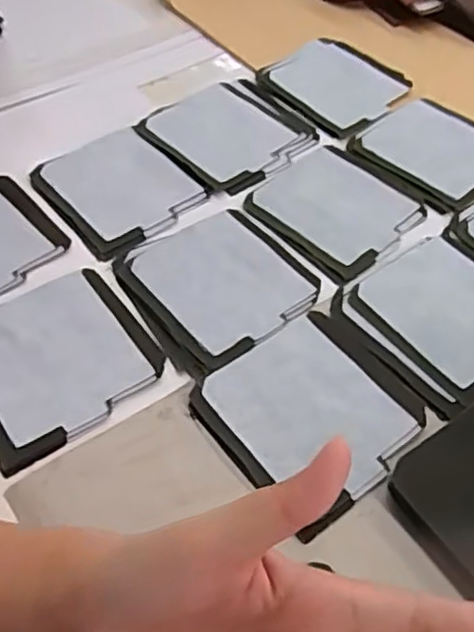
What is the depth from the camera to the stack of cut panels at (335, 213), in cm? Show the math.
Opposite edges: (246, 201), (424, 216)
True size across the view: about 16.6 cm
Size in pixels = sqrt((424 - 246)^2 + (216 - 201)^2) = 179 px
Focal length: about 670 px
Distance from the camera = focal length * true size / size in pixels = 670 * 16.6 / 179 = 62.1 cm
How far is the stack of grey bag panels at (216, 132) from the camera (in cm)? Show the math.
Opposite edges: (137, 125), (316, 138)
True size across the view: about 18.3 cm
Size in pixels = sqrt((316 - 137)^2 + (138 - 125)^2) = 179 px
Distance from the camera = focal length * true size / size in pixels = 670 * 18.3 / 179 = 68.5 cm
